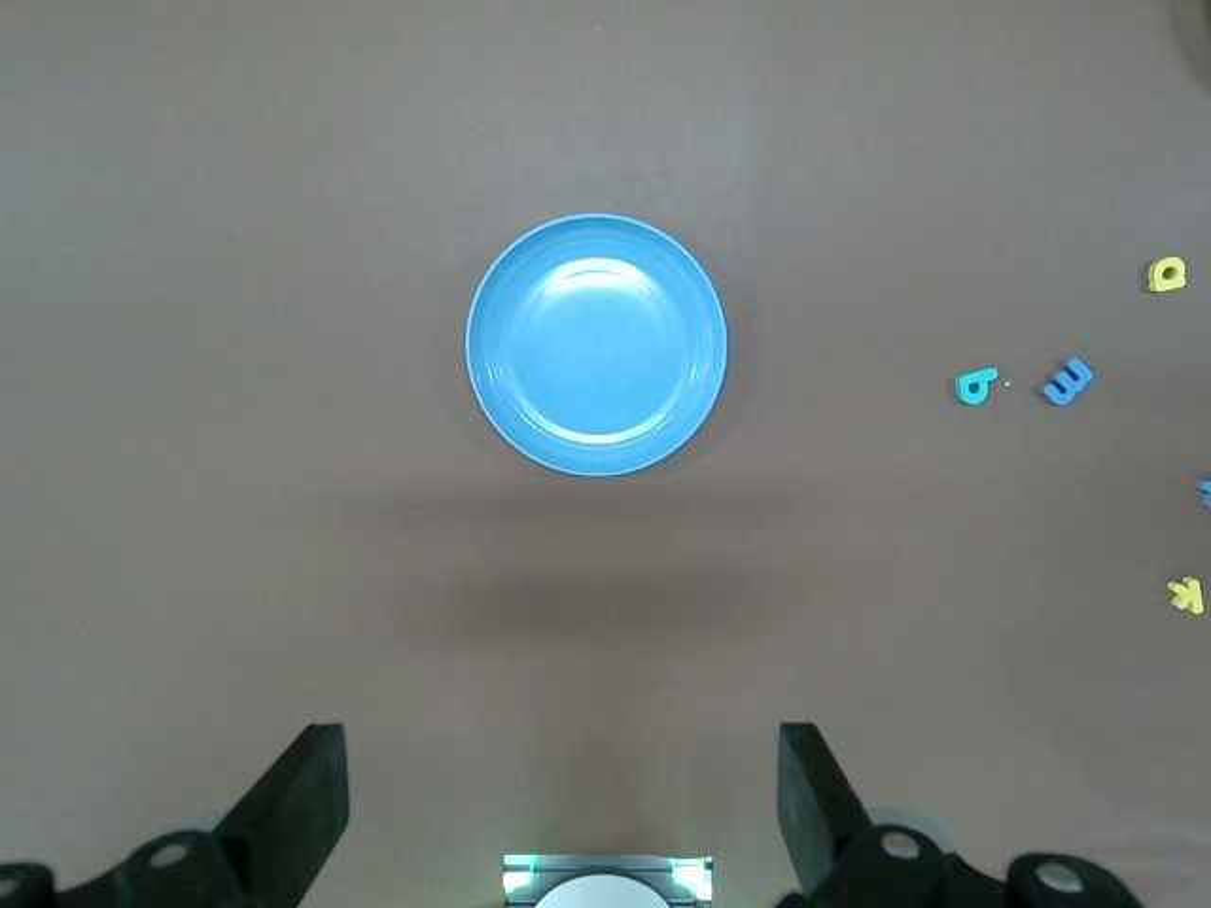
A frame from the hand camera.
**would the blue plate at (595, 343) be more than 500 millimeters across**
no

